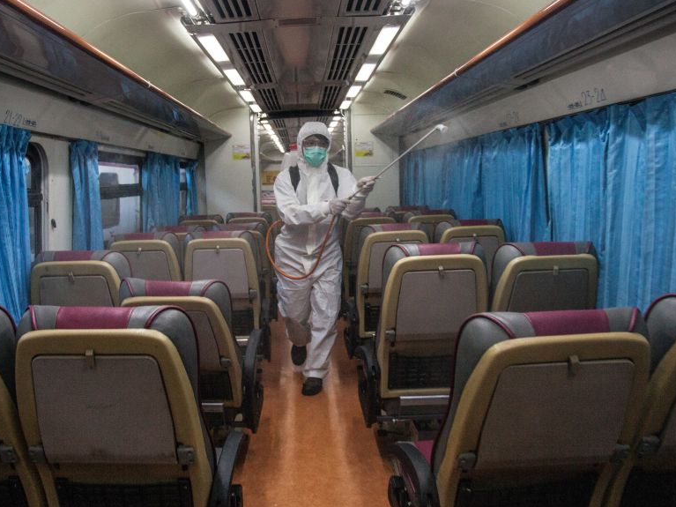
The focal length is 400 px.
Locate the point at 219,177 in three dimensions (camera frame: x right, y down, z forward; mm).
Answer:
(-3094, -1929, 9870)

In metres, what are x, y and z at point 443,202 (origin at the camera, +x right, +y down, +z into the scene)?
(2.14, -1.09, 8.72)

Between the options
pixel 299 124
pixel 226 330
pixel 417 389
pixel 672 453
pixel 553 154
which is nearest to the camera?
pixel 672 453

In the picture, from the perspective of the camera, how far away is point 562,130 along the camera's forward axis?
462cm

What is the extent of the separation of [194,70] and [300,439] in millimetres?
5998

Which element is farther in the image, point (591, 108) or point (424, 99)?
point (424, 99)

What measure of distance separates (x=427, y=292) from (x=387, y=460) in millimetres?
1321

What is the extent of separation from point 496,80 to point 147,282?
393 centimetres

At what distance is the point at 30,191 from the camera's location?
412 cm

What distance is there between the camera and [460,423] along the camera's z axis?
136cm

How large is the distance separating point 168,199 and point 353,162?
449 cm

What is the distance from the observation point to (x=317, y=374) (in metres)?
3.91

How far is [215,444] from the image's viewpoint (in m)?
3.12

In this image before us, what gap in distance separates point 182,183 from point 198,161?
0.72m

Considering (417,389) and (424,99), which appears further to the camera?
(424,99)

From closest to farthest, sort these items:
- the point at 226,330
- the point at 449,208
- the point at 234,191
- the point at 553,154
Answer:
1. the point at 226,330
2. the point at 553,154
3. the point at 449,208
4. the point at 234,191

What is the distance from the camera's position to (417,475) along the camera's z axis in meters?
1.57

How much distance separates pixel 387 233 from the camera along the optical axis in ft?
11.8

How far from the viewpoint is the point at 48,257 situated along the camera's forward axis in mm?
3440

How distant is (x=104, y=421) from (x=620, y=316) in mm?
1793

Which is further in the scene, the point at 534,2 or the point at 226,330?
the point at 534,2

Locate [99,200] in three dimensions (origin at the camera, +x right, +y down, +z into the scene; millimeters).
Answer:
(-3095, -679, 4837)

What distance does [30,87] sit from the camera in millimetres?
3408
